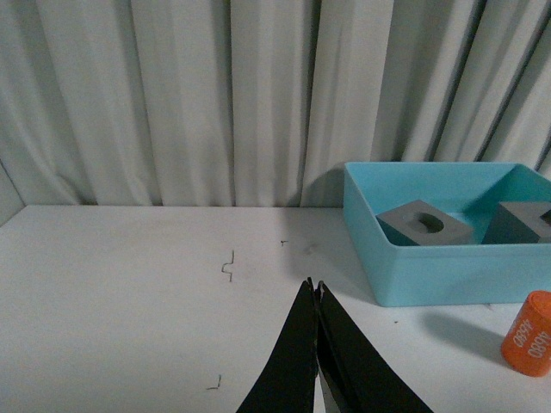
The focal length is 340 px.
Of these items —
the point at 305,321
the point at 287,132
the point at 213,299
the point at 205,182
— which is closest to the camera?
the point at 305,321

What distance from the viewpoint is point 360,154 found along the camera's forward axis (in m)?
0.576

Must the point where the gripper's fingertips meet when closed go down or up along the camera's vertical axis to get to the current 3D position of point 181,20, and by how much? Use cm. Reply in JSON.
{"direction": "up", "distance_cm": 27.5}

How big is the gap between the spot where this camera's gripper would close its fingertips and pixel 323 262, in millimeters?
417

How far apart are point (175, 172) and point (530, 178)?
0.593m

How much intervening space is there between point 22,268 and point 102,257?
10.8 centimetres

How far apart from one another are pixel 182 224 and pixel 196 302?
0.183 m

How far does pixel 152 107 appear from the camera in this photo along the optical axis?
521 millimetres

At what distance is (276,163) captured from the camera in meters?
0.588

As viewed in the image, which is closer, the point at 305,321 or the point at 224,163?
the point at 305,321

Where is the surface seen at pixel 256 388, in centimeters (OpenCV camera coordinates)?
(-0.3, 3.2, 6.2)

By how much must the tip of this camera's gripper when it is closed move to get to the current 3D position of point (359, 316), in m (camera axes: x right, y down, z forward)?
(0.096, 0.108, 0.324)

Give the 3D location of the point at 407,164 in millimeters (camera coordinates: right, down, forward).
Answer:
(223, -79, 575)

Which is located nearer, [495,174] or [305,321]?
[305,321]

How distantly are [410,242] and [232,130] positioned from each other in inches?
12.55

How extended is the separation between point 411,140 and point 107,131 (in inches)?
19.33

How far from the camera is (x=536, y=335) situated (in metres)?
0.334

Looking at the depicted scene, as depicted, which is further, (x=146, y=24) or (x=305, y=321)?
(x=146, y=24)

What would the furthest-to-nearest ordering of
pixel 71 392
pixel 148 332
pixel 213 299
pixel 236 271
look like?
pixel 236 271 > pixel 213 299 > pixel 148 332 > pixel 71 392

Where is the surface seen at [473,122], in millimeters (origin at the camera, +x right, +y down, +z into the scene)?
(319, -143, 547)

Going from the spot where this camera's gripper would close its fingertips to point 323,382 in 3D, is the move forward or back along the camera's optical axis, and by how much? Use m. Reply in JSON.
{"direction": "back", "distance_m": 0.018}

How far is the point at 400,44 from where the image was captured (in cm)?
49.5

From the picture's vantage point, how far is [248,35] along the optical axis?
0.459 metres

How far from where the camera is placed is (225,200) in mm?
637

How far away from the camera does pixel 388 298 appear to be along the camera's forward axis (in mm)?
426

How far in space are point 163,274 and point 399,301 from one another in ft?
1.055

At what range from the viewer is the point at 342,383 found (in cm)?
6.8
